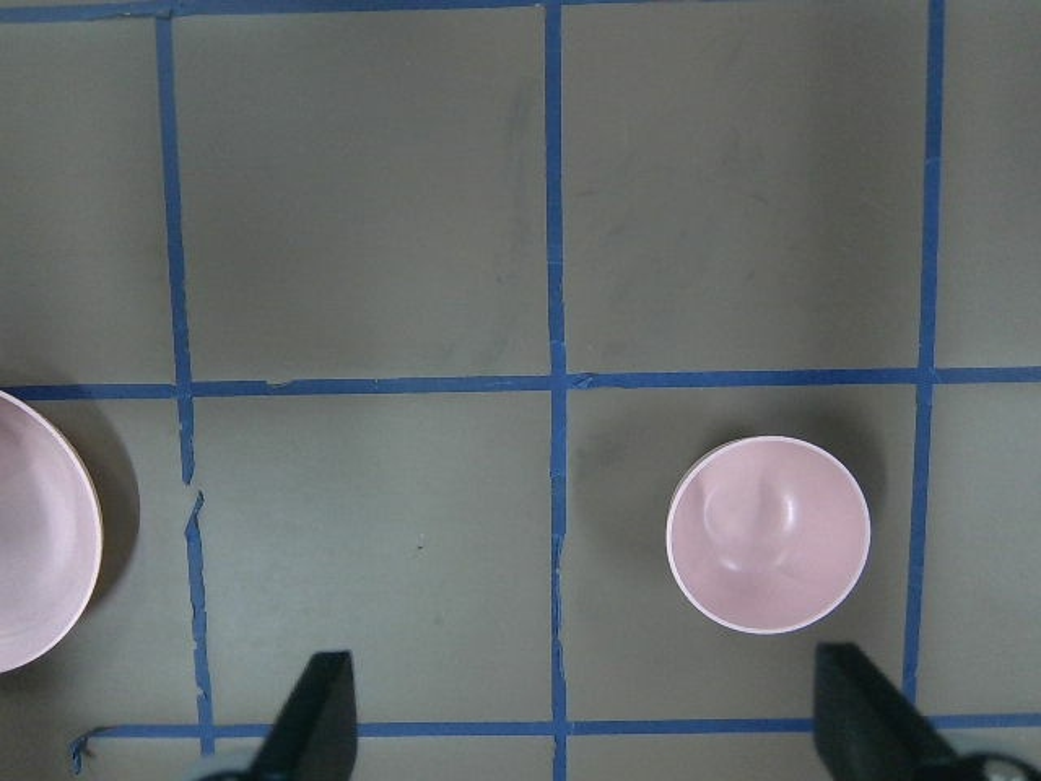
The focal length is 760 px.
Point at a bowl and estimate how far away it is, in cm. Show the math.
Pixel: (768, 536)
Edges: (667, 535), (869, 535)
Apparent size = 869 - 667 = 202 px
Physical size: about 11.9 cm
Distance from the camera = focal length * physical size / apparent size = 760 * 11.9 / 202 = 44.8 cm
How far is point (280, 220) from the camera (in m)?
0.475
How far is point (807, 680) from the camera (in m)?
0.510
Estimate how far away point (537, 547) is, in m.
0.499
